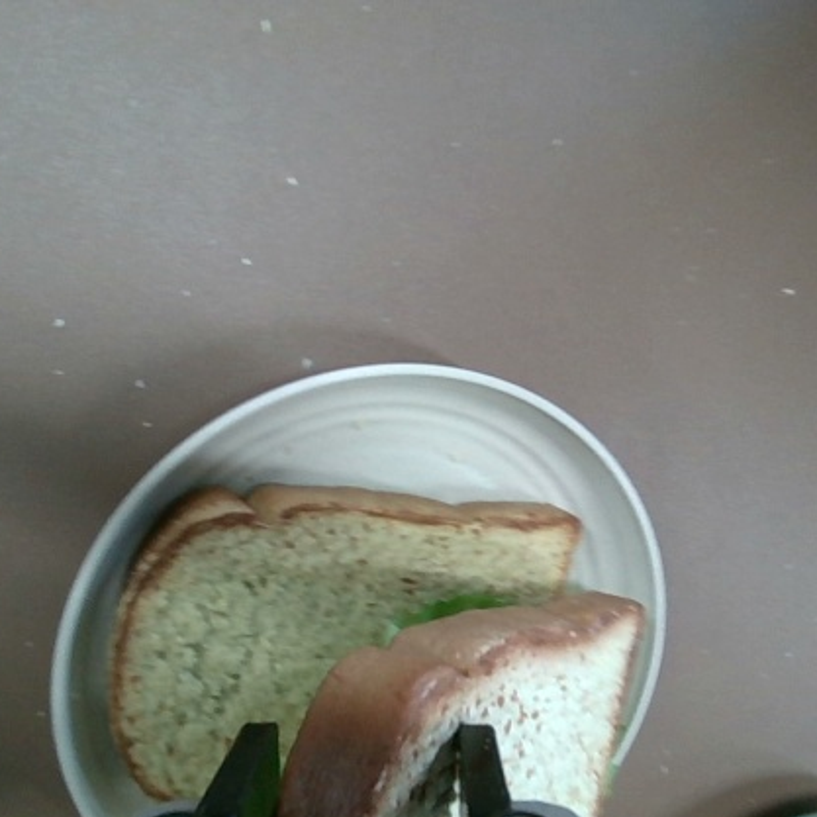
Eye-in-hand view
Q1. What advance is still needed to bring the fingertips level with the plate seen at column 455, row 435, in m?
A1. Still 0.095m.

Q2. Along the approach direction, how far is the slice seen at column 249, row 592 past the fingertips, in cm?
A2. Approximately 6.5cm.

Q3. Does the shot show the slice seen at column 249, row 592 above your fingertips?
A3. Yes.

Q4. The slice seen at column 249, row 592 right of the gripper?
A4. no

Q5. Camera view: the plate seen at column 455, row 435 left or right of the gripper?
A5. Should be right.

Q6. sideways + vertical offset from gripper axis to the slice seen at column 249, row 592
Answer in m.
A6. Go 0.040m left and 0.023m up.

